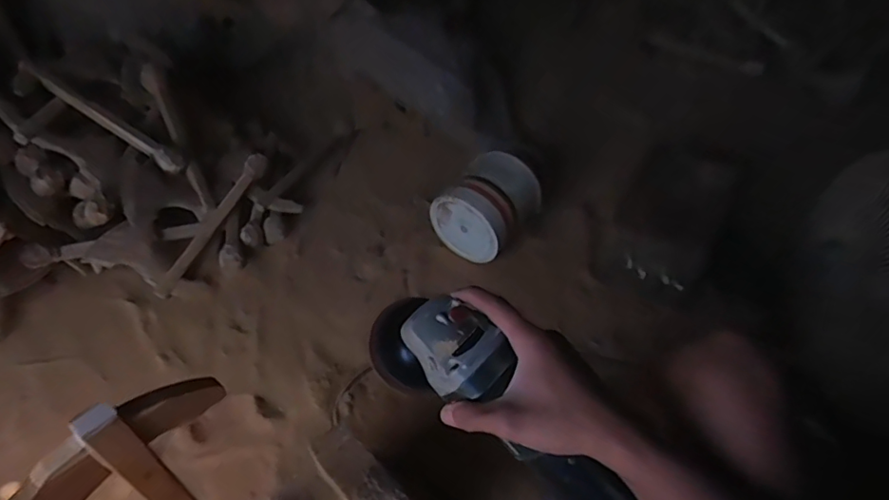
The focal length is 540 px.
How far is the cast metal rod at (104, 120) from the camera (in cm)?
113.6
